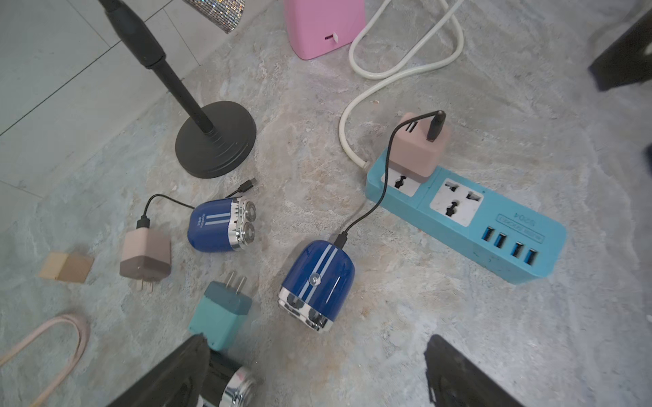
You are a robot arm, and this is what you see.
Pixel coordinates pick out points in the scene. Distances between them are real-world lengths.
A straight line from point (173, 297) to point (267, 141) would be 19.8 cm long.
Relative to point (173, 297), point (303, 86) is further back by 8.2 cm.
The real-world distance between point (580, 292) and point (437, 351) is approximately 19.7 cm.
The depth of point (515, 348) is 17.7 cm.
Subtracting the depth of point (580, 292) from that of point (267, 141) gives 11.1 cm.
Point (437, 351) is at a depth of 8.4 cm.
The depth of point (264, 110) is 31.6 cm.
